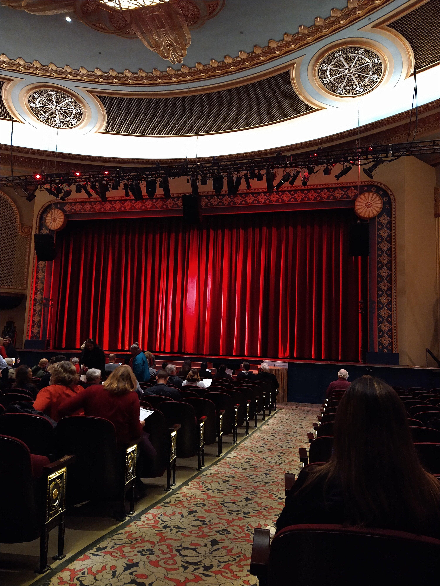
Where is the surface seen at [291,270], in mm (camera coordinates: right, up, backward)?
(2037, 641, -13164)

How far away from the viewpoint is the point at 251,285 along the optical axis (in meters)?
13.6

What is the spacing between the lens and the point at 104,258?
585 inches

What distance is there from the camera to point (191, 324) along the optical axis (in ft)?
45.7

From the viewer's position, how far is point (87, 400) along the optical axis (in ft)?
10.8

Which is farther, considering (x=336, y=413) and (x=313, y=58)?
(x=313, y=58)

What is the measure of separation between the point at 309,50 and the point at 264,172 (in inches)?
138

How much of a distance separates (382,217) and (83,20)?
7.96m

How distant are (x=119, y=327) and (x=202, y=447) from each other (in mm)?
10457

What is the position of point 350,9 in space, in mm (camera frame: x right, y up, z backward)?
(2436, 5289, -8562)

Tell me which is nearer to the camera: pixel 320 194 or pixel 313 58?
pixel 313 58

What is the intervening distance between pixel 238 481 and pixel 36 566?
2092mm

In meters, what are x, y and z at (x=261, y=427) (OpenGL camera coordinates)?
(0.65, -2.10, -7.16)

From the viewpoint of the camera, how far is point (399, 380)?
32.8 ft

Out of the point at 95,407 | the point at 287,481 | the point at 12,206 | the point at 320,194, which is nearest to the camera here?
the point at 287,481

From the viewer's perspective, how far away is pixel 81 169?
46.5 feet

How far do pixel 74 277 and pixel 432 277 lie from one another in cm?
1059

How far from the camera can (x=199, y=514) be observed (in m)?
3.25

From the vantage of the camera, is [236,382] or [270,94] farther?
[270,94]

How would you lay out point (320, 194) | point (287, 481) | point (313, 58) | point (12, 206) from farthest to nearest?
point (12, 206) > point (320, 194) > point (313, 58) > point (287, 481)

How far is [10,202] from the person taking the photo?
14.1 m

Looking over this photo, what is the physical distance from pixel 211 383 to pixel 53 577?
4.83 m

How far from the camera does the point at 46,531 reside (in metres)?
2.31
